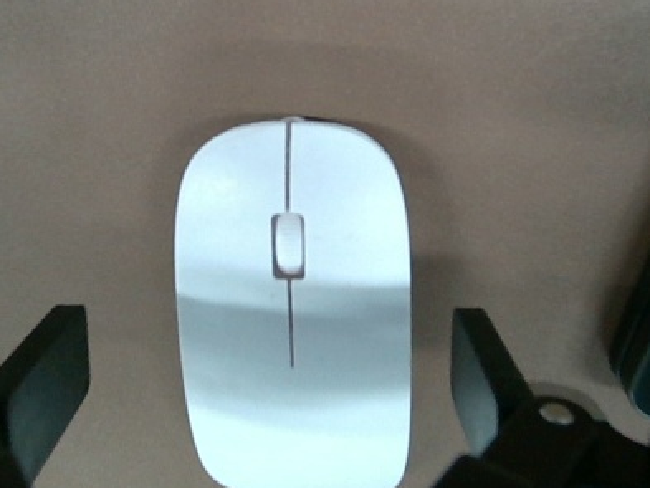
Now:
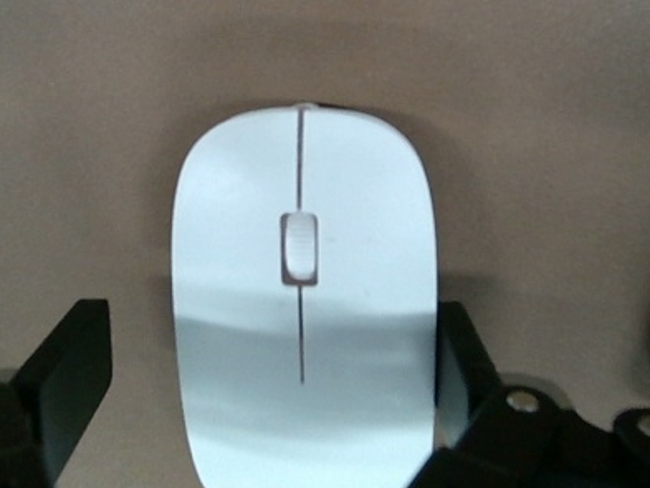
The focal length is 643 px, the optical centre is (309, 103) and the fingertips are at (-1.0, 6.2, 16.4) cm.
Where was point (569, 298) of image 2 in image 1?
[529, 291]
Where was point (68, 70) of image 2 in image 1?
[79, 87]
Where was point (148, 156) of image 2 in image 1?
[151, 165]
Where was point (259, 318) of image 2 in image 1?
[253, 309]
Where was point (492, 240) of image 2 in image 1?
[458, 239]
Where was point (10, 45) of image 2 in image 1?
[27, 64]
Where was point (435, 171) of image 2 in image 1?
[408, 177]
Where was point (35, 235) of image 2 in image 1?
[46, 237]
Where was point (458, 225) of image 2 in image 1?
[429, 225]
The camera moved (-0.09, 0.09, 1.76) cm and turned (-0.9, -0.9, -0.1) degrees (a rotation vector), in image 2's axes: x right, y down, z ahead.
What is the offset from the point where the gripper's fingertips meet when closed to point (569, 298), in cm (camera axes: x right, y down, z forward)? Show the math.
In image 1: (529, 291)
Lens distortion: small
Without the rotation = (529, 291) rotated by (0.9, 0.9, 0.1) degrees = (539, 281)
Parallax in x = 539 - 569 = -30 px
Pixels from centre = 539 - 309 = 230 px
Depth = (focal length × move right - pixels from centre × move ahead) / parallax = (643 × (-0.09) - 230 × 1.76) / (-30) = (-57.87 - 404.8) / (-30) = -462.67 / (-30) = 15.4 cm
Right of the camera = (x - centre x) × depth / focal length = (569 - 309) × 15.4 / 643 = 6.2 cm
Down from the camera = (y - centre y) × depth / focal length = (298 - 103) × 15.4 / 643 = 4.7 cm
From the fingertips = (right, down, depth) - fingertips = (6.2, 4.7, 15.4) - (-1.0, 6.2, 16.4) = (7.2, -1.5, -1.0) cm
Between the fingers? no
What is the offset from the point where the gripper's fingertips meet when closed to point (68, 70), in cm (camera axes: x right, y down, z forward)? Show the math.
In image 1: (79, 87)
Lens distortion: small
Without the rotation = (79, 87) rotated by (0.9, 0.9, 0.1) degrees = (90, 77)
Parallax in x = 90 - 68 = 22 px
Pixels from centre = 90 - 309 = -219 px
Depth = (focal length × move right - pixels from centre × move ahead) / parallax = (643 × (-0.09) - (-219) × 1.76) / 22 = (-57.87 - (-385.44)) / 22 = 327.57 / 22 = 14.9 cm
Right of the camera = (x - centre x) × depth / focal length = (68 - 309) × 14.9 / 643 = -5.6 cm
Down from the camera = (y - centre y) × depth / focal length = (70 - 103) × 14.9 / 643 = -0.8 cm
From the fingertips = (right, down, depth) - fingertips = (-5.6, -0.8, 14.9) - (-1.0, 6.2, 16.4) = (-4.6, -7.0, -1.5) cm
Between the fingers? no
